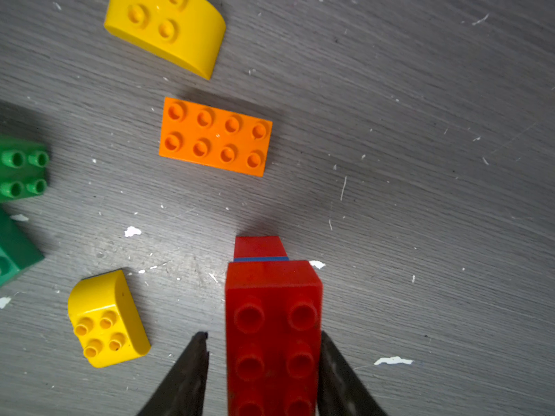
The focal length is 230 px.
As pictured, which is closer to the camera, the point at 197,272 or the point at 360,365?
the point at 197,272

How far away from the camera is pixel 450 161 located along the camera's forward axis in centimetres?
17.2

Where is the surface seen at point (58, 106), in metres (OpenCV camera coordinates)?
(-0.135, -0.058, 0.137)

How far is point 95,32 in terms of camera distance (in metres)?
0.133

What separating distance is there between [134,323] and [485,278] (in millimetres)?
267

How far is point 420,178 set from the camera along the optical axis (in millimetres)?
172

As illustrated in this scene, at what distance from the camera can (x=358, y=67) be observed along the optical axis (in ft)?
0.504

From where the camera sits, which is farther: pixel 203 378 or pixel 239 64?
pixel 239 64

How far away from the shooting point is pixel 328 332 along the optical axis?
0.608ft

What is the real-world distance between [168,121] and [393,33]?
0.148 metres

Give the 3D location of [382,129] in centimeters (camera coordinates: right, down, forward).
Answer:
(7.0, -5.0, 16.2)

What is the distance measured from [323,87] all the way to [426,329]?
193 mm

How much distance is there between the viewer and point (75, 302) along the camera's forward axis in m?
0.142

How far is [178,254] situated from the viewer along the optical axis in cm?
16.1

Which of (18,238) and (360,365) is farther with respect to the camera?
(360,365)

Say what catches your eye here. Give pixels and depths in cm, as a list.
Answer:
- yellow dome brick (106,319): 14.5 cm

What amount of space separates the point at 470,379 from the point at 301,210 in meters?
0.206

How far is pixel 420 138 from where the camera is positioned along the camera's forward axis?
16.7cm
